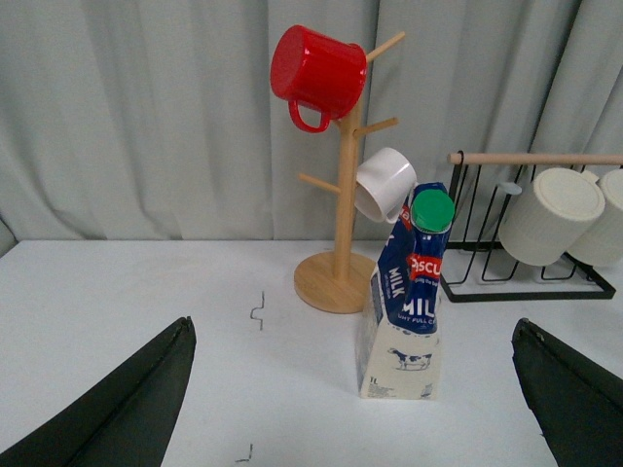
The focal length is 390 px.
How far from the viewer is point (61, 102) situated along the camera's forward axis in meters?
0.464

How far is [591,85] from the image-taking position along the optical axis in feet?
1.567

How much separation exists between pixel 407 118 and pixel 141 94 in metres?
0.332

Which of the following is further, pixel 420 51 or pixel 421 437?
pixel 420 51

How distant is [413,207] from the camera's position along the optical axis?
28.3cm

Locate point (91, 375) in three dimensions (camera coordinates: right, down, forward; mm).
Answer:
(-225, 139, 395)

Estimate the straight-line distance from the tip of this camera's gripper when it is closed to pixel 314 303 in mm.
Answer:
384

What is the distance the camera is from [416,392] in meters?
0.367

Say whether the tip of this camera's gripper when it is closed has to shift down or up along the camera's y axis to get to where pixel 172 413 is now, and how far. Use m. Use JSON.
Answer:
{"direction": "down", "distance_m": 0.018}

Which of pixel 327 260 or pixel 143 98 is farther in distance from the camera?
pixel 327 260

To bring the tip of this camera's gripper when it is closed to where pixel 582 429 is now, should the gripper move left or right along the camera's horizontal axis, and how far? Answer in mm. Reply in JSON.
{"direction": "right", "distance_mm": 46}

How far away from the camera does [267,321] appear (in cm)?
46.8

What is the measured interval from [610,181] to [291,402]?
42.6cm

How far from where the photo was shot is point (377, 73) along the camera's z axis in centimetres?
45.9

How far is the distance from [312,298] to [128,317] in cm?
22.5

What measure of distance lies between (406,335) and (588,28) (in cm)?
41.8

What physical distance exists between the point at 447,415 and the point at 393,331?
0.121m

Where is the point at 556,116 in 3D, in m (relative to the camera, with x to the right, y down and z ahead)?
(0.319, -0.161, 0.502)

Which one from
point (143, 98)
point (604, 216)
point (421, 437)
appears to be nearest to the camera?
point (421, 437)

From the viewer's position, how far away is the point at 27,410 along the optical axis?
35.8 centimetres

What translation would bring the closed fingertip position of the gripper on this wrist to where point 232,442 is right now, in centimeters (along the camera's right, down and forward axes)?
(-7.8, 15.5, 23.4)

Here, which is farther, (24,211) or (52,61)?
(24,211)

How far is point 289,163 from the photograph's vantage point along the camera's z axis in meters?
0.523

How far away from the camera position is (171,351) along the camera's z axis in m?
0.085

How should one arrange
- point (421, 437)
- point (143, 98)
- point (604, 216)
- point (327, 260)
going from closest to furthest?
point (421, 437), point (604, 216), point (143, 98), point (327, 260)

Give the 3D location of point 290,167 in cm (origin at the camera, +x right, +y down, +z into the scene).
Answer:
(-2.8, -9.7, 52.7)

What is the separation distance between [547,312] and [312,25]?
0.450m
